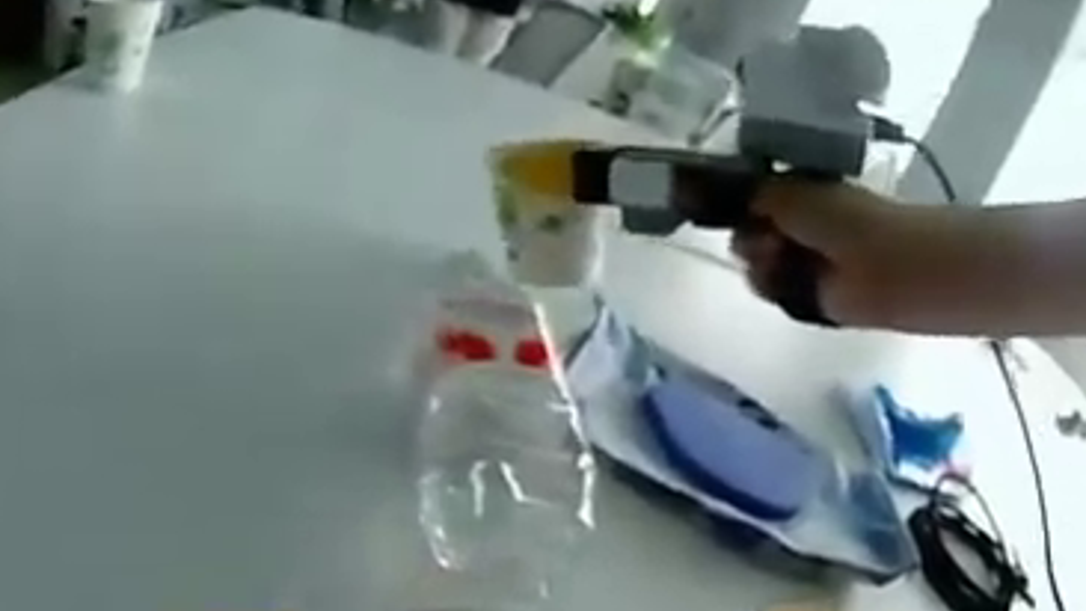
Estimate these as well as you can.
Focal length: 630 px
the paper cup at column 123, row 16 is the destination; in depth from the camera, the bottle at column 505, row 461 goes farther
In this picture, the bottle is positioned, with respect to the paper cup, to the right.
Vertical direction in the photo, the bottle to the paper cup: up.
